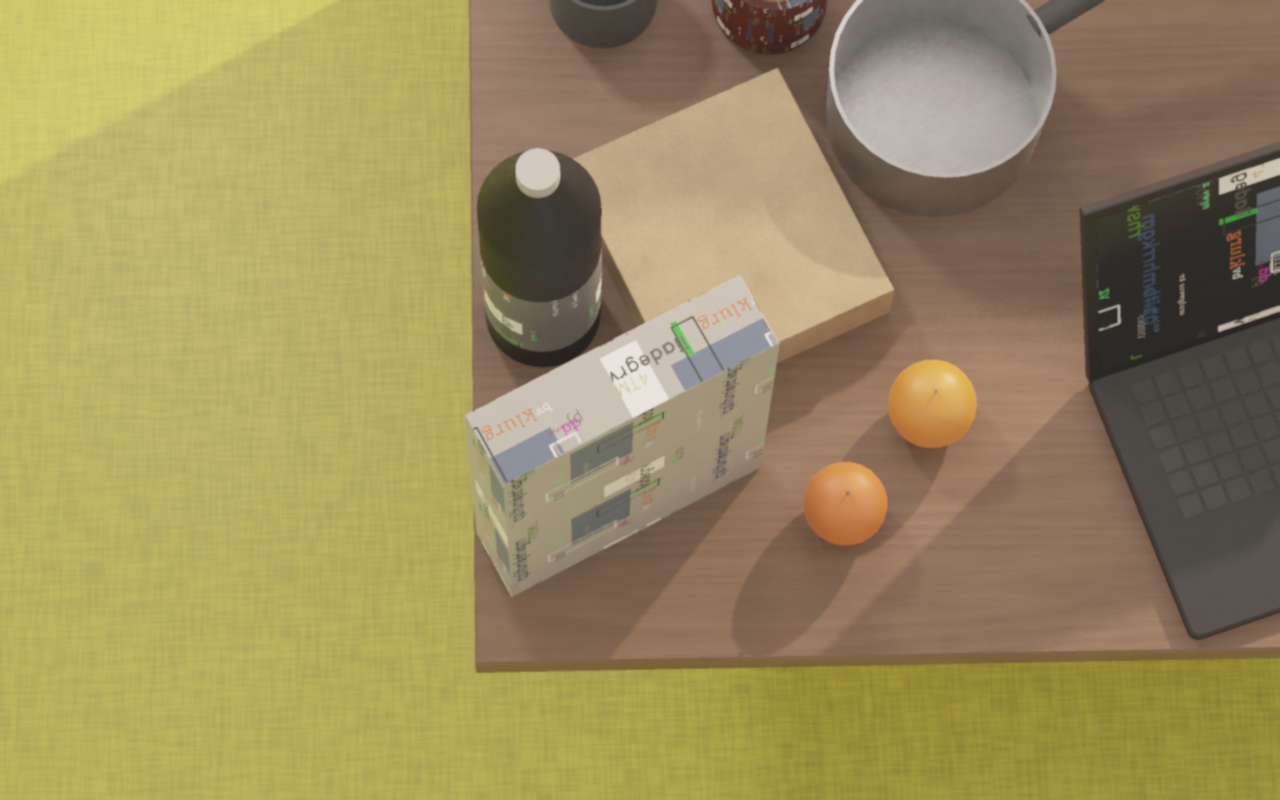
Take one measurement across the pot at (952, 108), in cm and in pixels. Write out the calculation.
Physical span ≈ 17.8 cm
Edge pixels: (826, 108), (1049, 108)
Span in pixels = 1049 - 826 = 223 px
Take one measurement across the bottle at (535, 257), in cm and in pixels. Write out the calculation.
Physical span ≈ 8.5 cm
Edge pixels: (481, 262), (601, 253)
Span in pixels = sqrt((601 - 481)^2 + (262 - 253)^2) = 120 px
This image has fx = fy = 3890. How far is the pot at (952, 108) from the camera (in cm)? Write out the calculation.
Depth = focal length * physical span / span in pixels = 3890 * 17.8 / 223 = 310.5 cm
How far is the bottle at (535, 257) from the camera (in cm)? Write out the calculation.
Depth = focal length * physical span / span in pixels = 3890 * 8.5 / 120 = 275.5 cm
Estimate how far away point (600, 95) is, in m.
3.00
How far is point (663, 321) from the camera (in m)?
2.63
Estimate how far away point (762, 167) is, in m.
2.93
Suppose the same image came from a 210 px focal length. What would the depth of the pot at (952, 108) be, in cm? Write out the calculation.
Depth = focal length * physical span / span in pixels = 210 * 17.8 / 223 = 16.8 cm
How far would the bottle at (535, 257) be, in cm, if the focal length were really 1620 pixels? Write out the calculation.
Depth = focal length * physical span / span in pixels = 1620 * 8.5 / 120 = 114.8 cm
